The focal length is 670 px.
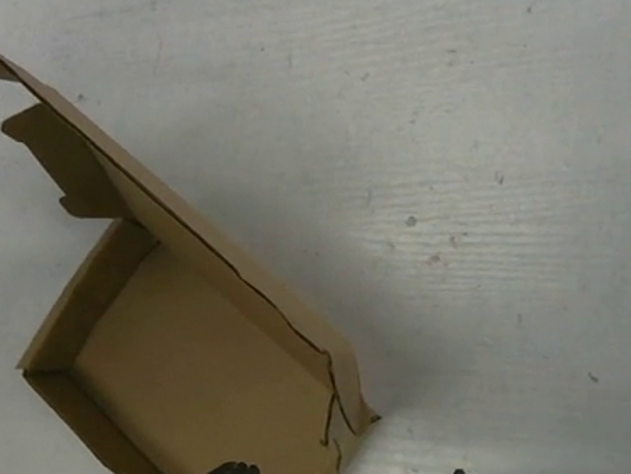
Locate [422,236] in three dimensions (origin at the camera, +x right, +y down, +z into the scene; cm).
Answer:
(4.1, 0.0, 25.4)

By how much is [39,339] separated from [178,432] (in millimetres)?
71

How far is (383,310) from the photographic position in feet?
0.842

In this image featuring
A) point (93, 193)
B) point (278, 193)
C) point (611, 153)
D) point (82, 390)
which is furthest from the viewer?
point (82, 390)

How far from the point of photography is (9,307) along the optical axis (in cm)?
32.2

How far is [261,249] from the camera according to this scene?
0.278 meters

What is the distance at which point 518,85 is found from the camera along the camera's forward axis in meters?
0.247

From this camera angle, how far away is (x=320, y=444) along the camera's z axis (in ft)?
0.846

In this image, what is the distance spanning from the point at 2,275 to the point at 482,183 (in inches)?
9.02

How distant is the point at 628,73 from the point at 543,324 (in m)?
0.096

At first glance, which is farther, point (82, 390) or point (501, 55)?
point (82, 390)

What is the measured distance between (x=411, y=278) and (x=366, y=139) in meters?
0.059

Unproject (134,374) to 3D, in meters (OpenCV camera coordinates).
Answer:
(-0.077, 0.059, 0.292)

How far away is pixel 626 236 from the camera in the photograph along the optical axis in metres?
0.228

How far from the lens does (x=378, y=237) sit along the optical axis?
26.1cm

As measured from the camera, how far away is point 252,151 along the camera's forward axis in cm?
28.5

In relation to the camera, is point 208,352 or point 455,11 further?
point 208,352

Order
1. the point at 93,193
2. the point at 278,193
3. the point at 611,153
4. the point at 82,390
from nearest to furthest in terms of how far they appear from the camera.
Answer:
the point at 611,153
the point at 93,193
the point at 278,193
the point at 82,390

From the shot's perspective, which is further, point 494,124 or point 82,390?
point 82,390

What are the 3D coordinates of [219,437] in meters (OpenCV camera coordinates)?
(-0.039, 0.081, 0.275)

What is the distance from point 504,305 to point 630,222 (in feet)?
0.173

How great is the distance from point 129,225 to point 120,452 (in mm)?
93

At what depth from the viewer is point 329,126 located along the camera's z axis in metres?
0.273
